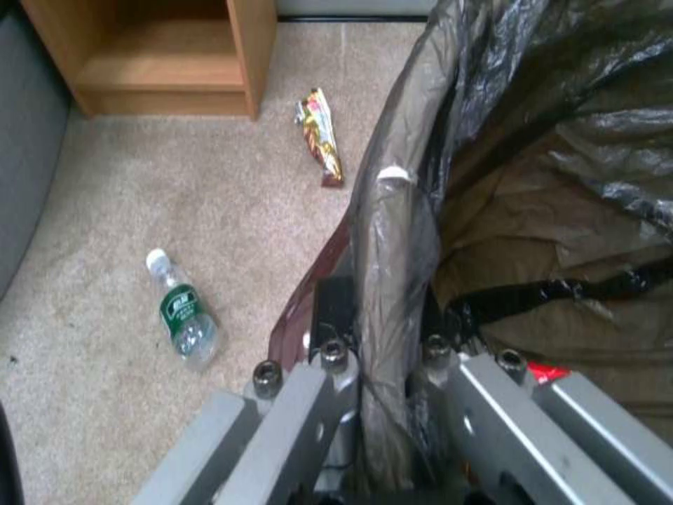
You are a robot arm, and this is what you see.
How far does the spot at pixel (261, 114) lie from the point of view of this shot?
79.7 cm

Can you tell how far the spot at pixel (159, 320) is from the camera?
59.0 cm

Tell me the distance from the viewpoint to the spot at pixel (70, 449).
50.6 cm

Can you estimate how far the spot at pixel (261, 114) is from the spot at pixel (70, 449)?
58.6 cm

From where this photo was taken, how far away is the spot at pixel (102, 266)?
63.5 cm

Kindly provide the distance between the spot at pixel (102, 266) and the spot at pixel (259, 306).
31.2 cm

